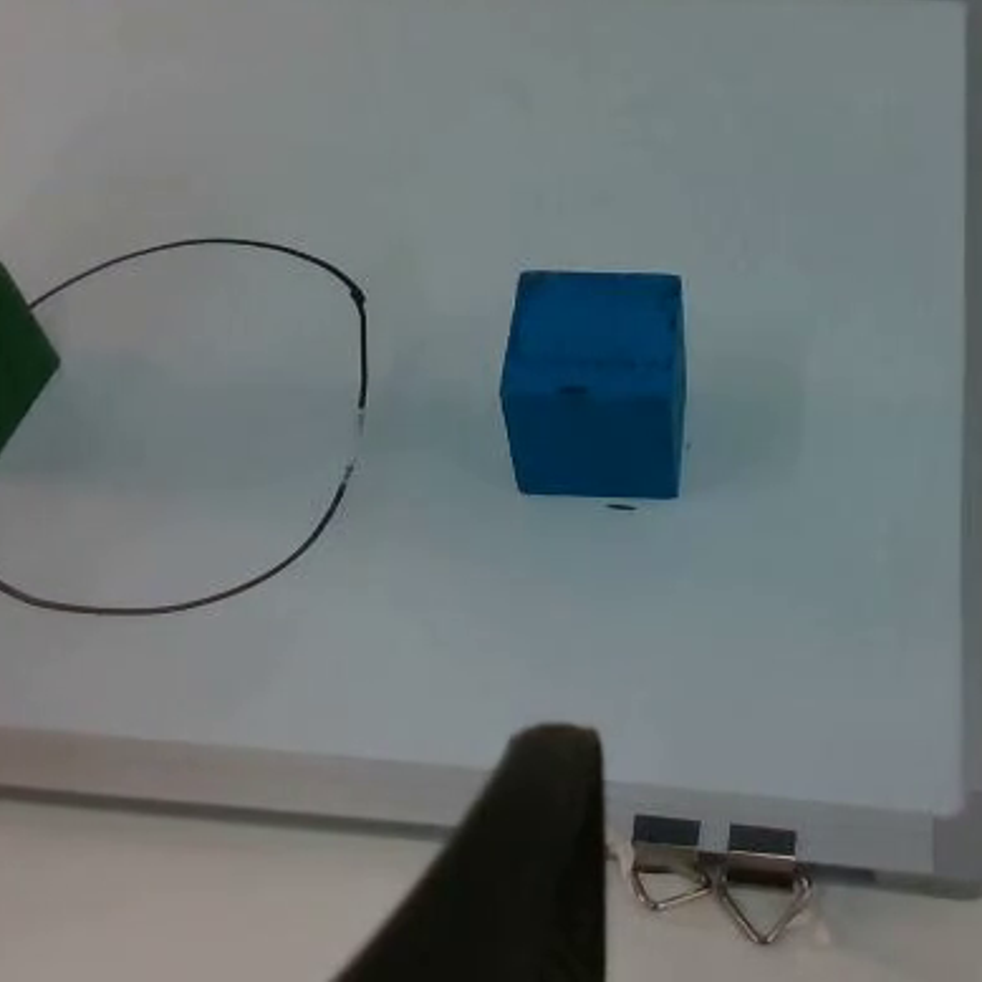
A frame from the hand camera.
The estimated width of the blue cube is 5.0 cm.
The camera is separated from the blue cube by 43.5 cm.
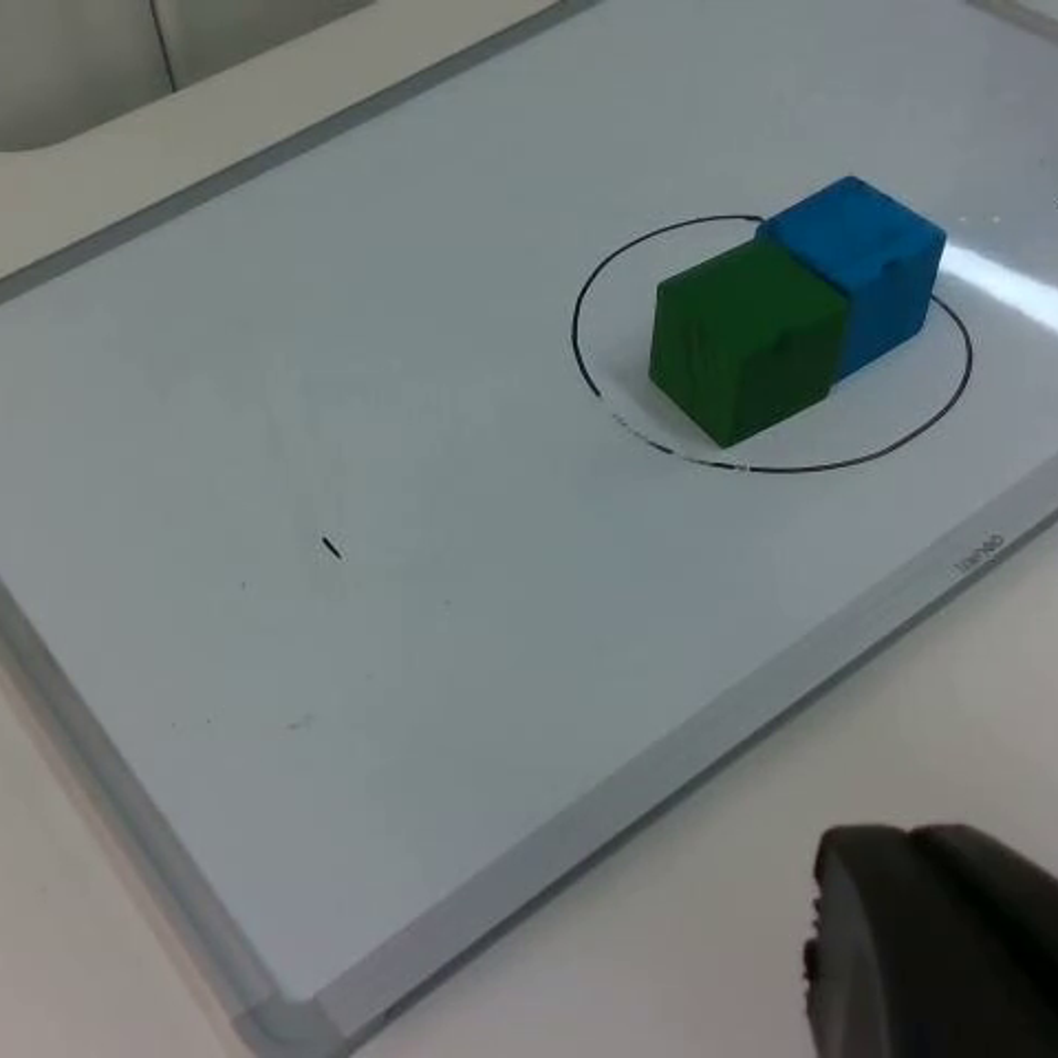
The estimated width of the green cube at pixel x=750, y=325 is 7.3 cm.
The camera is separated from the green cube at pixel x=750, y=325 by 48.6 cm.
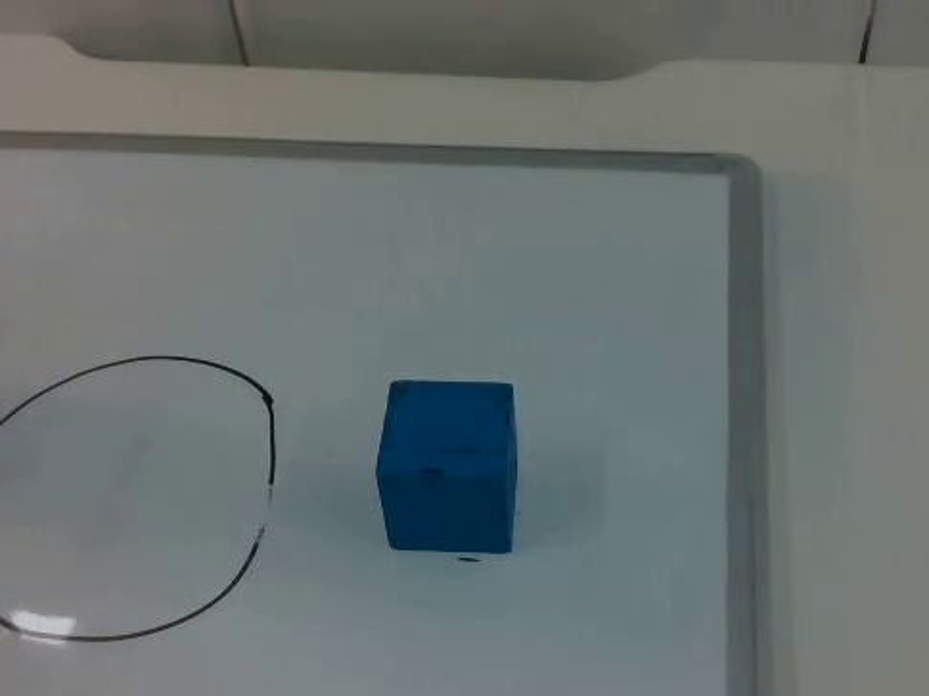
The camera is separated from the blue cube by 42.8 cm.
